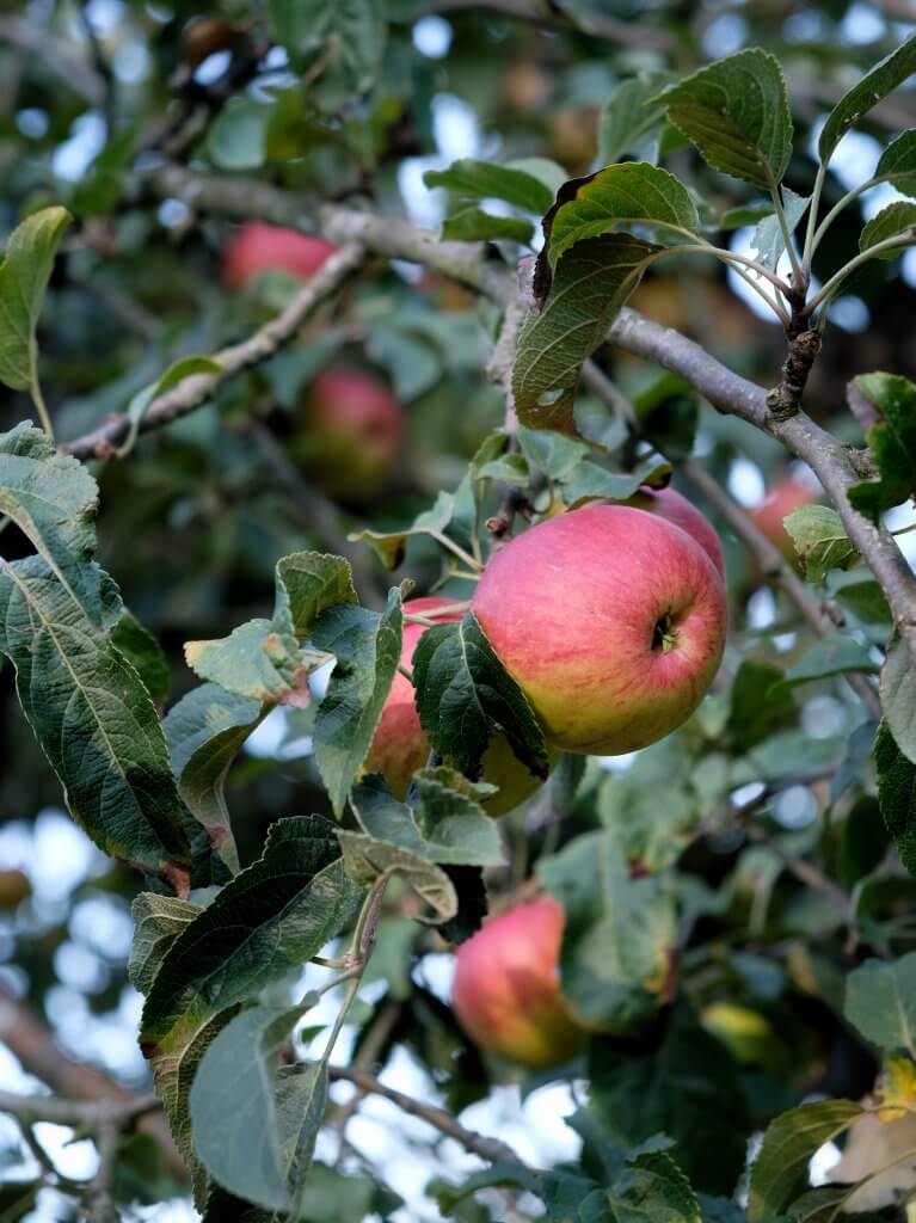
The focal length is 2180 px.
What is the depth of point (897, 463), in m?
0.557
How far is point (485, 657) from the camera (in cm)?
62.7
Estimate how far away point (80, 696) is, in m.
0.628
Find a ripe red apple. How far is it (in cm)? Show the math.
Position in the image: (606, 626)
Edge pixels: (535, 526), (676, 726)
Size in pixels = √((676 − 535)² + (726 − 526)²) = 245 px
Physical size ≈ 7.2 cm
Depth = focal length × physical size / size in pixels = 2180 × 7.2 / 245 = 64.1 cm
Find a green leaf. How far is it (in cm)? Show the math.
Position in the image: (354, 688)
Edge pixels: (334, 810), (395, 588)
Size in pixels = √((395 − 334)² + (810 − 588)²) = 230 px
Physical size ≈ 6.4 cm
Depth = focal length × physical size / size in pixels = 2180 × 6.4 / 230 = 60.7 cm
